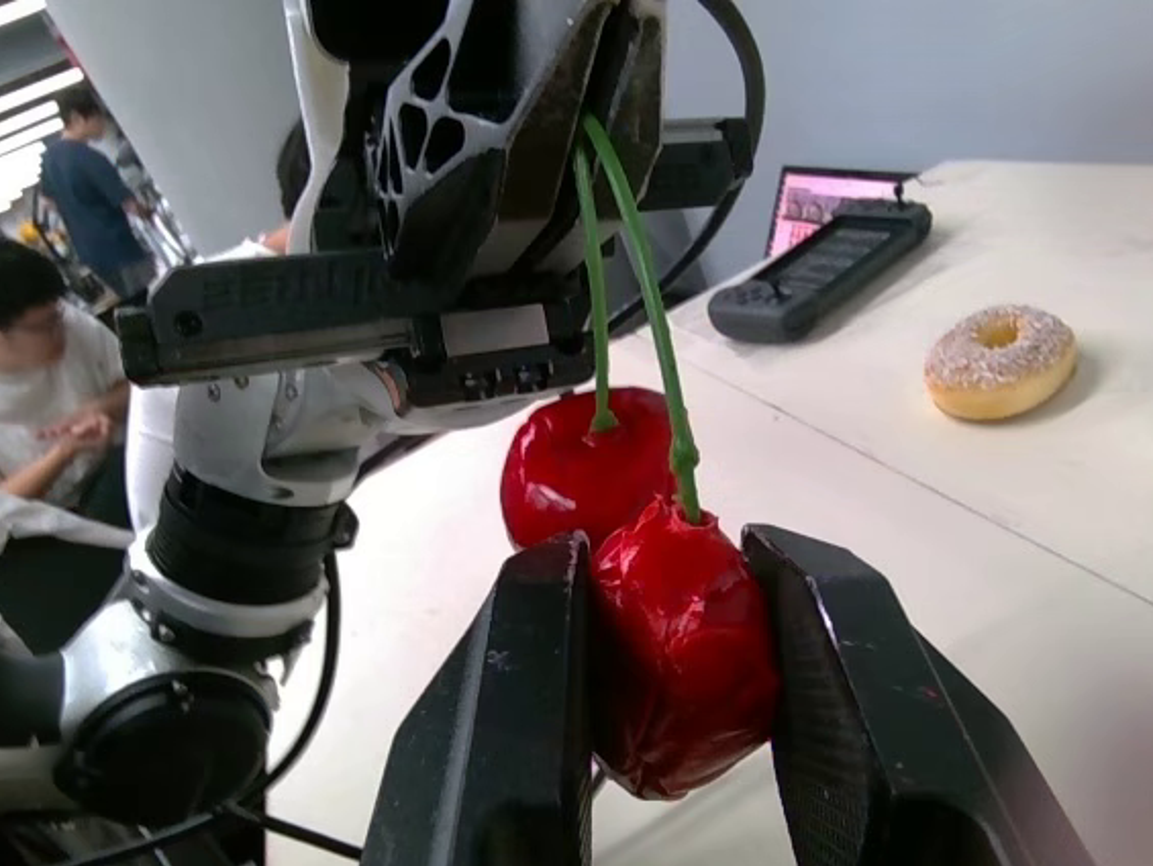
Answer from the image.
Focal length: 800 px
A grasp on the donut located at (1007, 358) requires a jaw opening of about 8.0 cm.
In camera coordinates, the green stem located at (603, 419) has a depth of 11.5 cm.
